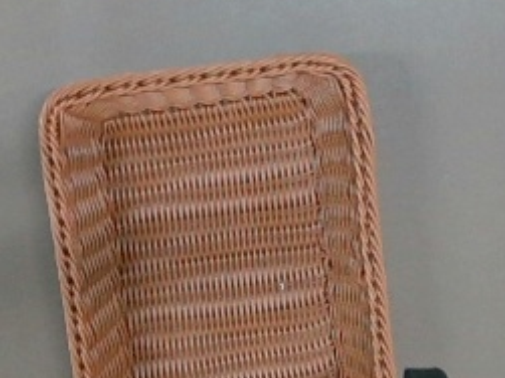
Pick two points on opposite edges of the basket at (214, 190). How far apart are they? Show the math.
Real span ≈ 24.1 cm
Edge pixels: (66, 302), (381, 264)
Span in the image = √((381 - 66)² + (302 - 264)²) = 317 px
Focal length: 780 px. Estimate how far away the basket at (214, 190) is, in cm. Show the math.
Depth = focal length × real span / span in the image = 780 × 24.1 / 317 = 59.3 cm
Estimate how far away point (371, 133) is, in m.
0.573
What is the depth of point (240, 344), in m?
0.652
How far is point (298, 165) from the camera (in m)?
0.637
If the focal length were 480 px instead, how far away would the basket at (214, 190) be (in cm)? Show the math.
Depth = focal length × real span / span in the image = 480 × 24.1 / 317 = 36.5 cm
